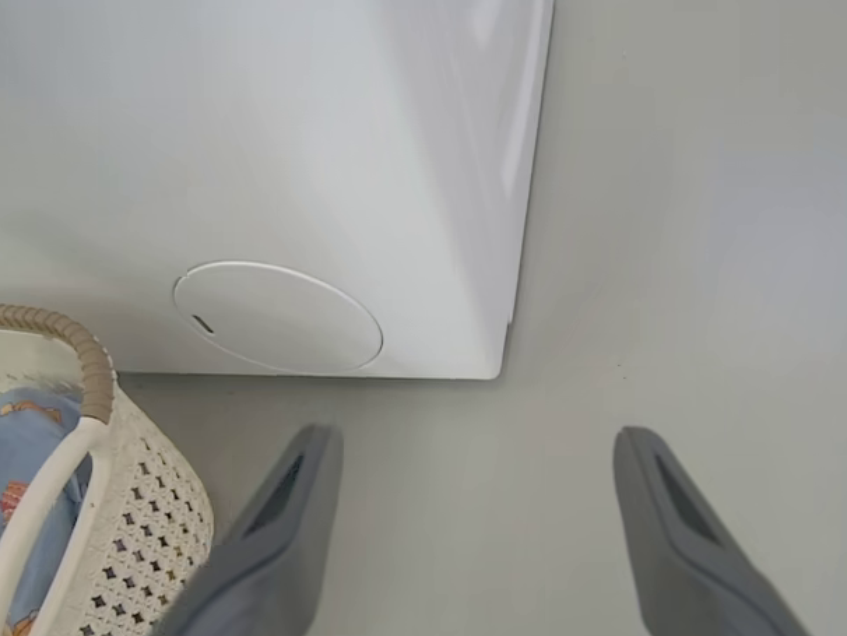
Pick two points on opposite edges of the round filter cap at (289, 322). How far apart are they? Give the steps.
Real size ≈ 10.3 cm
Edge pixels: (178, 279), (374, 356)
Apparent size = √((374 − 178)² + (356 − 279)²) = 211 px
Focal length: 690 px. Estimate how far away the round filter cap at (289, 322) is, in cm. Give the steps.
Distance = focal length × real size ÷ apparent size = 690 × 10.3 ÷ 211 = 33.7 cm
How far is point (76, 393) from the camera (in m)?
0.319
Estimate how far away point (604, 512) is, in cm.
32.6
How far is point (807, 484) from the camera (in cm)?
31.1
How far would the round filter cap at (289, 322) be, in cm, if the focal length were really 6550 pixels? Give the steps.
Distance = focal length × real size ÷ apparent size = 6550 × 10.3 ÷ 211 = 319.7 cm
